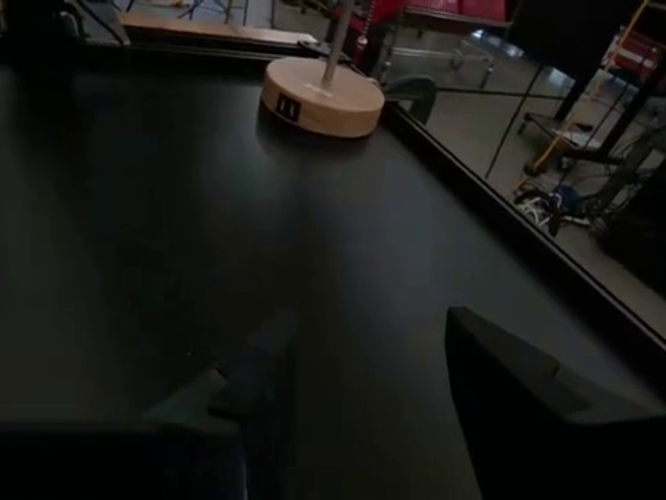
Depth-wise, the surface at column 96, row 392 or the surface at column 386, row 296: which comes first?
=> Pretty sure it's the surface at column 96, row 392.
Can you tell how far the surface at column 486, row 204 is from the camera (m)?
=> 0.450 m or so.
How much distance separates the camera from the surface at column 587, row 232 (m)?
=> Its depth is about 2.349 m.
What's the distance to the surface at column 539, row 154 from the camera position (m)?
=> It's roughly 2.891 m from the lens.
So how far away from us is the surface at column 482, row 140 in this picture (m)?
=> The surface at column 482, row 140 sits about 2.851 m away.
Find the distance between the surface at column 219, row 264 and the camera. Give it in m.
=> Estimated at 0.299 m.
The surface at column 219, row 264 is how far from the surface at column 482, row 140 (m)?
=> About 2.834 m apart.
